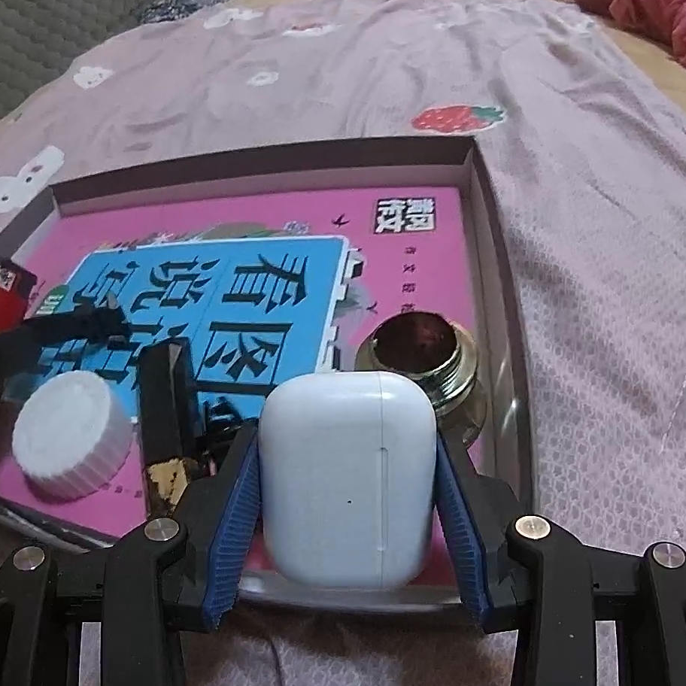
Prompt: To centre the black bar in the next shot, should the wrist yaw left or right?
Response: Left.

Prompt: Which side of the black bar would you tap to send it toward the middle of the picture, right or left?
Response: Left.

